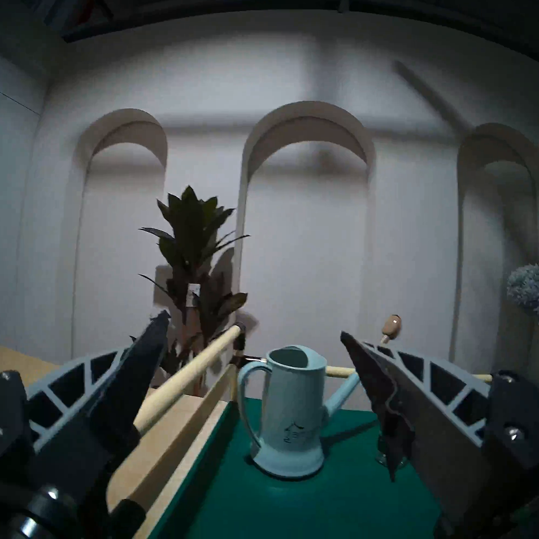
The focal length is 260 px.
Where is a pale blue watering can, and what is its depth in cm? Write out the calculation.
Position in the image: (285, 448)
Edge pixels: (259, 467), (311, 349)
Apparent size = √((311 − 259)² + (467 − 349)²) = 129 px
True size ≈ 23.4 cm
Distance from the camera = focal length × true size ÷ apparent size = 260 × 23.4 ÷ 129 = 47.2 cm
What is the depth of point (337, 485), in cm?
40.9
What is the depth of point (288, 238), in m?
1.72
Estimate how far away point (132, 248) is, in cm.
183.4
